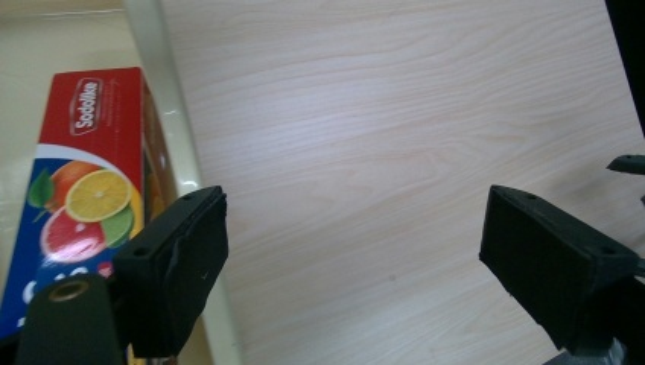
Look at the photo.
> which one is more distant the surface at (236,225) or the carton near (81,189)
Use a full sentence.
Ranking the surface at (236,225) and the carton near (81,189) by depth, the farther comes out as the surface at (236,225).
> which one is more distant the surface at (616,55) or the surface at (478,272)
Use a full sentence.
Ranking the surface at (616,55) and the surface at (478,272) by depth, the farther comes out as the surface at (616,55).
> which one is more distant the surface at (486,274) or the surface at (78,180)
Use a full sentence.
Ranking the surface at (486,274) and the surface at (78,180) by depth, the farther comes out as the surface at (486,274).
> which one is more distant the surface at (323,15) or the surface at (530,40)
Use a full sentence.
Ranking the surface at (323,15) and the surface at (530,40) by depth, the farther comes out as the surface at (530,40).
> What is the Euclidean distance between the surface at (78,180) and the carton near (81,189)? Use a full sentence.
A string stretched from the surface at (78,180) to the carton near (81,189) would measure 0.7cm.
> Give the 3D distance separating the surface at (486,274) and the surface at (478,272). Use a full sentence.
The estimated distance from the surface at (478,272) to the surface at (486,274) is 1.0cm.
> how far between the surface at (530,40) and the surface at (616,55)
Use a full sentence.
The estimated distance from the surface at (616,55) to the surface at (530,40) is 14.0cm.
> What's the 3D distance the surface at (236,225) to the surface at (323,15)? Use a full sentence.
The 3D distance between the surface at (236,225) and the surface at (323,15) comes to 21.1cm.
